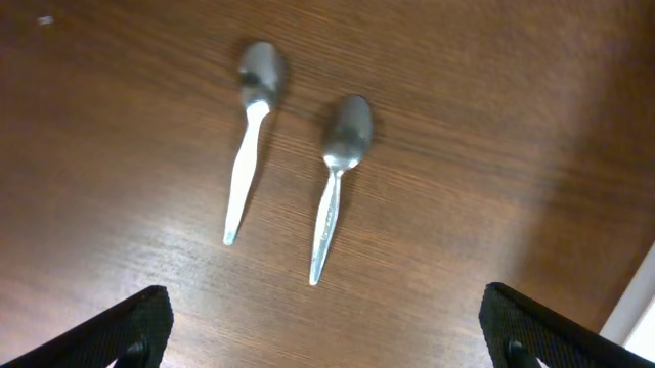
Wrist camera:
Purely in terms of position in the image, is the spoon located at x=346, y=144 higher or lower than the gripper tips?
higher
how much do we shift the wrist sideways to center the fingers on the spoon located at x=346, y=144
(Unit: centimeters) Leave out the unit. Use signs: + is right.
1.1
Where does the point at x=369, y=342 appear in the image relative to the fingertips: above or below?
below
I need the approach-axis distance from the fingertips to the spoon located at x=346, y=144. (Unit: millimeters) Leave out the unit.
120
